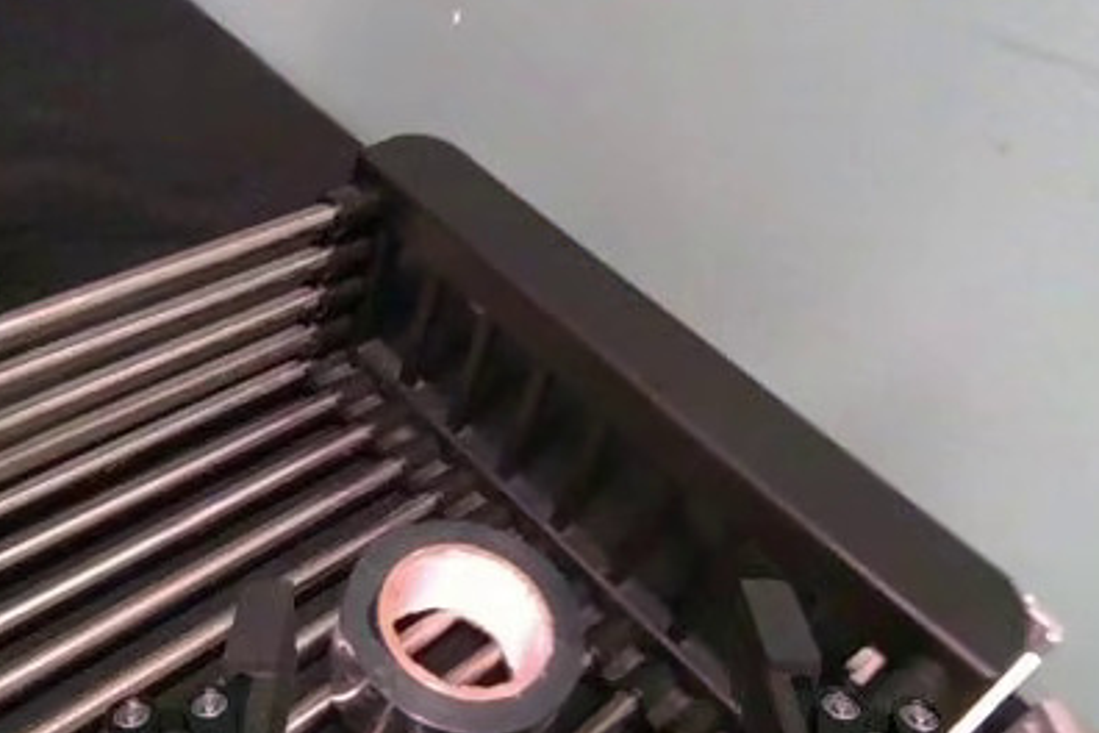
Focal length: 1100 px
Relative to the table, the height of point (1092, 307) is 0.116 m.
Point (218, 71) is 0.000 m above the table.
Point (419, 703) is 0.042 m above the table.
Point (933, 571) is 0.090 m above the table.
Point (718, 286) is 0.046 m above the table.
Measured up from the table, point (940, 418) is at 0.057 m.
